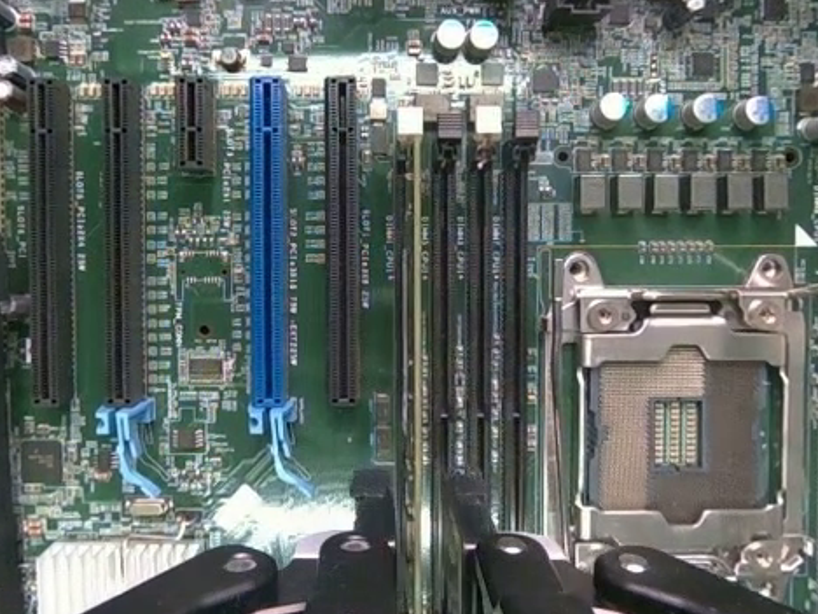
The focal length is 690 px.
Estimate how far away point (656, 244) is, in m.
0.198
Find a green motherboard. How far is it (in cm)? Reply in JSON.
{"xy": [207, 273], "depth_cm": 19.7}
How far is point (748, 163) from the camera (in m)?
0.198
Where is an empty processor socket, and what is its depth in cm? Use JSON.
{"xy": [679, 429], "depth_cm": 19.8}
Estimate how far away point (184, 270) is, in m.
0.197
